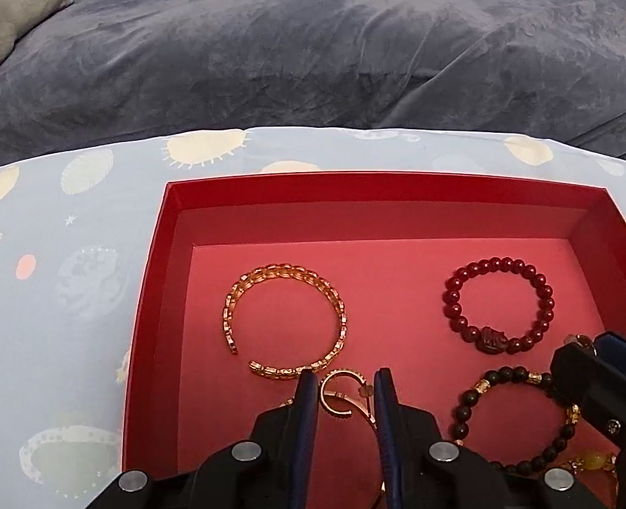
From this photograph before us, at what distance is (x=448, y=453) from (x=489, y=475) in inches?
0.44

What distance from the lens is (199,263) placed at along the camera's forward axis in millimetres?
197

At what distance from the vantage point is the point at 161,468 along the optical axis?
121 mm

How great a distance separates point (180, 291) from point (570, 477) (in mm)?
171

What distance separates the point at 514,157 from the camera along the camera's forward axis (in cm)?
26.2

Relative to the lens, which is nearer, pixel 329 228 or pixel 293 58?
pixel 329 228

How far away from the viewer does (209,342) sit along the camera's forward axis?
17.1 cm

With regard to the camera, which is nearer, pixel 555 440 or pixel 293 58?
pixel 555 440

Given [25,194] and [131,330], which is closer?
[131,330]

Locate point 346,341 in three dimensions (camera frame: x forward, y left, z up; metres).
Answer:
(0.173, -0.016, -0.041)

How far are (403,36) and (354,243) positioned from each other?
54.1 cm

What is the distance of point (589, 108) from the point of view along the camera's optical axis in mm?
624

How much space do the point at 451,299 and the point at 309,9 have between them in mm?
595

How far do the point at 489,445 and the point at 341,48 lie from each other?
24.35 inches

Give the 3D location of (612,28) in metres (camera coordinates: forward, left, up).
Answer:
(0.623, -0.759, 0.622)

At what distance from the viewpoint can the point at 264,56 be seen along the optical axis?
22.65 inches

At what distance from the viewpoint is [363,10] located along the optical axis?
565 millimetres

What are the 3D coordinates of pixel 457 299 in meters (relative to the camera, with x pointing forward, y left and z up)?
(0.181, -0.073, -0.022)

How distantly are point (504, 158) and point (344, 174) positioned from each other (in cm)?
16.4

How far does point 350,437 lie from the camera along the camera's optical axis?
0.147 m

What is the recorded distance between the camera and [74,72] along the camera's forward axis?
21.47 inches

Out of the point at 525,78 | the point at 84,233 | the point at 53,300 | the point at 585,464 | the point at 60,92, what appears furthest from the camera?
the point at 525,78

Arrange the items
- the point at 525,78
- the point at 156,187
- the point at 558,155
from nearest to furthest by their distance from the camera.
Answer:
the point at 156,187, the point at 558,155, the point at 525,78
